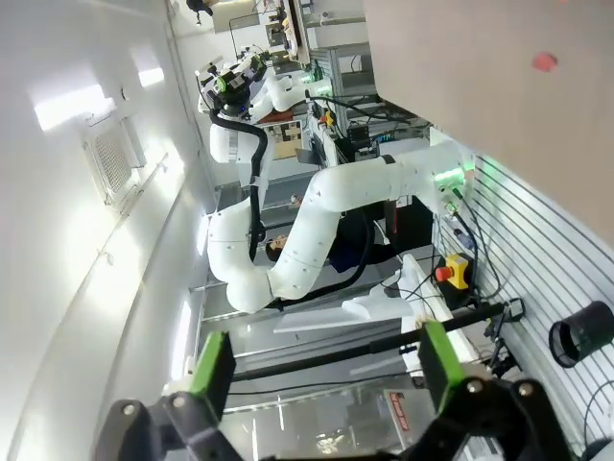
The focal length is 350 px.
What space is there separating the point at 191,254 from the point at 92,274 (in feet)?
6.976

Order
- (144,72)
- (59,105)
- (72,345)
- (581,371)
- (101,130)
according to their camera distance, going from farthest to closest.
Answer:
(144,72) > (101,130) > (59,105) > (72,345) > (581,371)

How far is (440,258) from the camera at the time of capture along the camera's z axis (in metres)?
1.107

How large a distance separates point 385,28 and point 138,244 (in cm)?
284.9

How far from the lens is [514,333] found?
2.293ft

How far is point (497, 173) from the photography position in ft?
2.205

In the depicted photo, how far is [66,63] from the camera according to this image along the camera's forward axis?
2.011 m

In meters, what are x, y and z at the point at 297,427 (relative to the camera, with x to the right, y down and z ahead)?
(-0.079, 1.515, 2.460)

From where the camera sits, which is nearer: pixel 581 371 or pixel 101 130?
pixel 581 371

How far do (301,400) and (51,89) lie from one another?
3139mm

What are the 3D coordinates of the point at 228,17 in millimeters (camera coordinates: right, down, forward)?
(-1193, -3315, 4380)

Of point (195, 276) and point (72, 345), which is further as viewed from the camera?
point (195, 276)

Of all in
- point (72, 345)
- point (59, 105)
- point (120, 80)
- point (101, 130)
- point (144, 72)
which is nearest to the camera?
point (72, 345)

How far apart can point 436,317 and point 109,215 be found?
258.1cm

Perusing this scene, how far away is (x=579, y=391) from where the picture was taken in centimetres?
46.5

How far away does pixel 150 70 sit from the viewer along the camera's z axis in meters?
3.776

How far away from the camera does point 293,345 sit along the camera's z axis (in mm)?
3207

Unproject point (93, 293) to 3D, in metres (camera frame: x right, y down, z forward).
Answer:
(-1.511, 0.394, 2.085)

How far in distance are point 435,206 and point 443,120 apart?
0.309 m

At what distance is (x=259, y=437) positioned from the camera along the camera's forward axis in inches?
94.21

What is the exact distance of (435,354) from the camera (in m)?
0.116

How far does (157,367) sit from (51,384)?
1338 mm

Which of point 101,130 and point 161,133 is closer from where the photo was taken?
point 101,130
